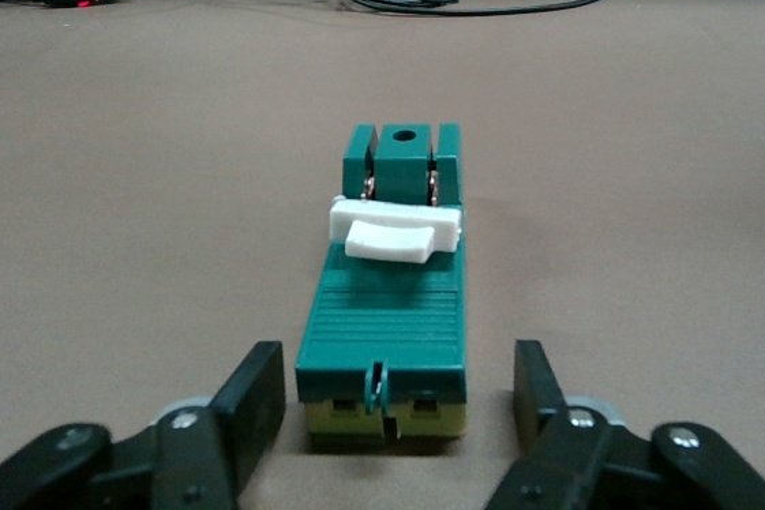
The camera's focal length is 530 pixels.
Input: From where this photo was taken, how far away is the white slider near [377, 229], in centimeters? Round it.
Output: Roughly 15 centimeters from the viewpoint.
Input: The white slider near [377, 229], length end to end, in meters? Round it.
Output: Around 0.04 meters, longest side.
